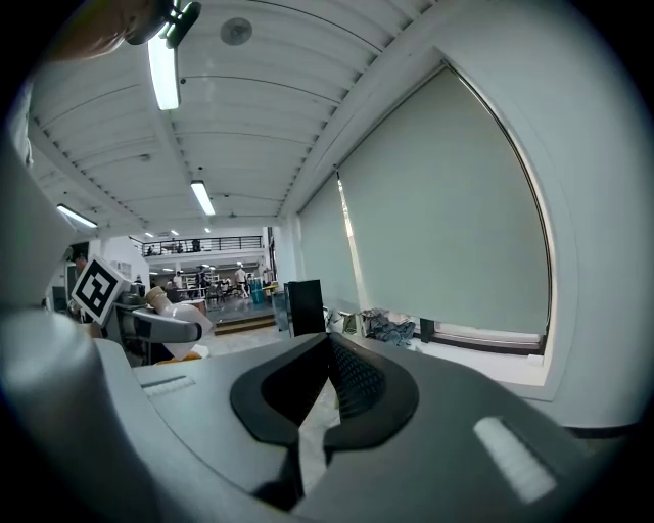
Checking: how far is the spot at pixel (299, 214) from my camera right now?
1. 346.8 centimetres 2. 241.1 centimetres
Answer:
1.
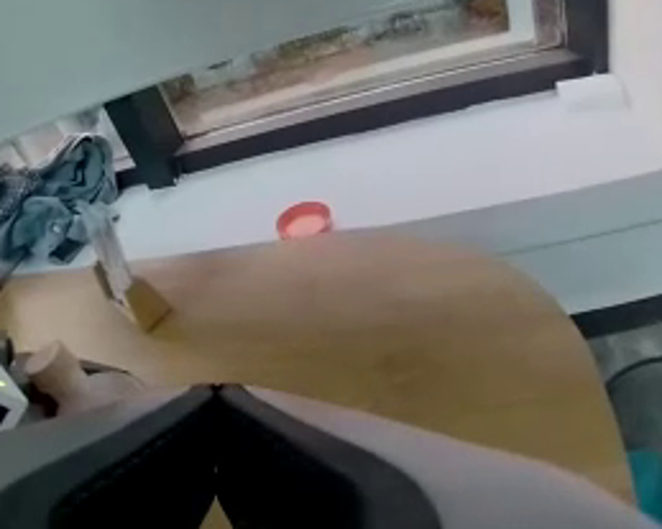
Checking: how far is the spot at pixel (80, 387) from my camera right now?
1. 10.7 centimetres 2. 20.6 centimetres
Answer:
2.
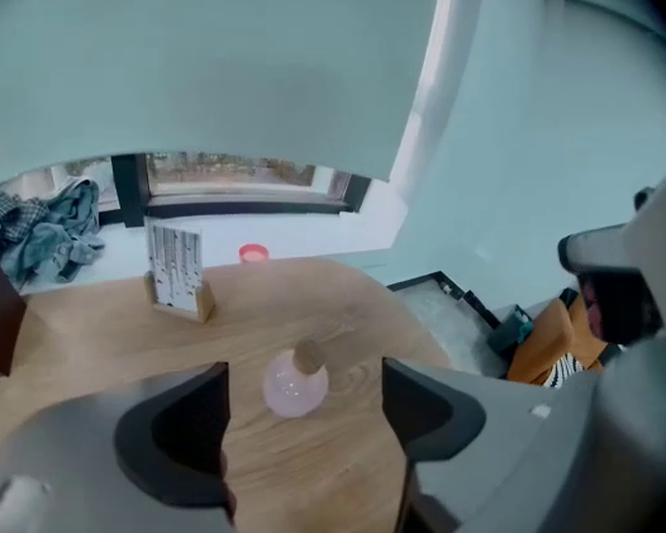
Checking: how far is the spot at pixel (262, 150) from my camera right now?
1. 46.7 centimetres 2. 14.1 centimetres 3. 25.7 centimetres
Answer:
1.
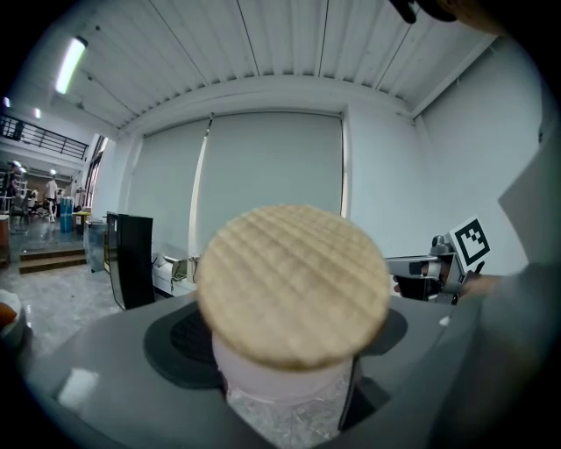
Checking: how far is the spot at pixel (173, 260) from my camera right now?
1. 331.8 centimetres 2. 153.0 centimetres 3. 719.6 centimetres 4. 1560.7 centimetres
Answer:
2.
